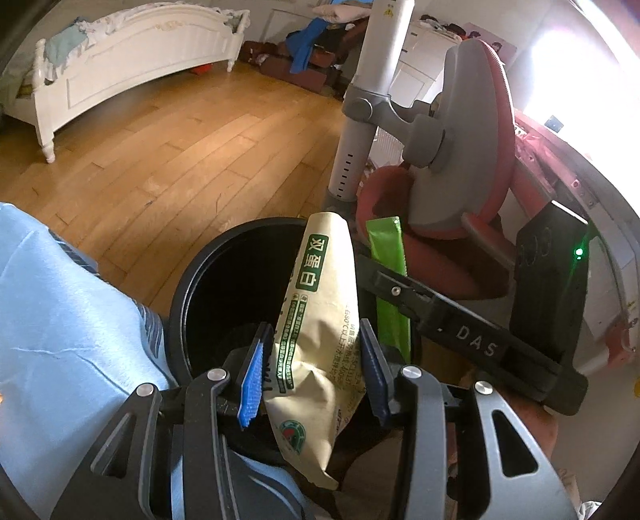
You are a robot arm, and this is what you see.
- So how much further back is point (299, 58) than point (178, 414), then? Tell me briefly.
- Around 1607 mm deeper.
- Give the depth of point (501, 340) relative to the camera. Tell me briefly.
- Around 84 mm.
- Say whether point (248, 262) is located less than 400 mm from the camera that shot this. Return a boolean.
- True
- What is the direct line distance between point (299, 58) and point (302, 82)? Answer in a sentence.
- My estimate is 271 mm.
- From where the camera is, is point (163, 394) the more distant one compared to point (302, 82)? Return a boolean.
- False
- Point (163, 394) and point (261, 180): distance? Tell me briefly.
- Somewhere around 1052 mm.
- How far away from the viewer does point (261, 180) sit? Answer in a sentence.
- That's 1012 mm.
